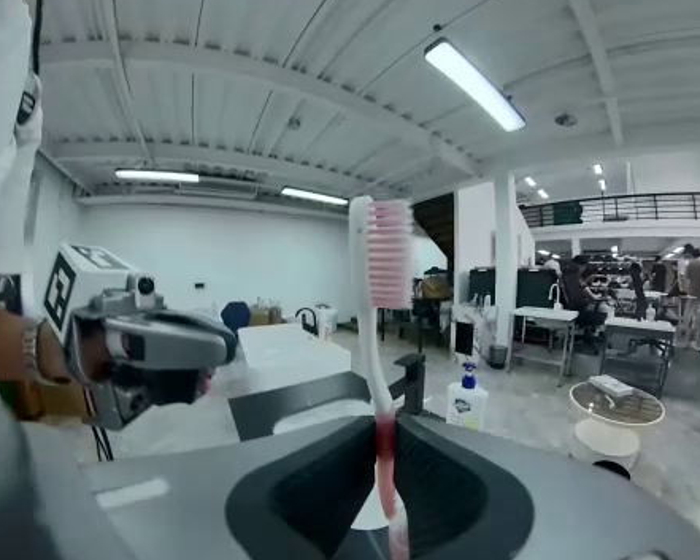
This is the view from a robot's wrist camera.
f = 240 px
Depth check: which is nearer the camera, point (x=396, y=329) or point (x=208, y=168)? point (x=208, y=168)
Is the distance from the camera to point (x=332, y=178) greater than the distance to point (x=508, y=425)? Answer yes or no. yes
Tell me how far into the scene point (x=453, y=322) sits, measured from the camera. 2.87 m
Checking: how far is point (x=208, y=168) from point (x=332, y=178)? 2.02 m
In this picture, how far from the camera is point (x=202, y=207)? 4.30 m
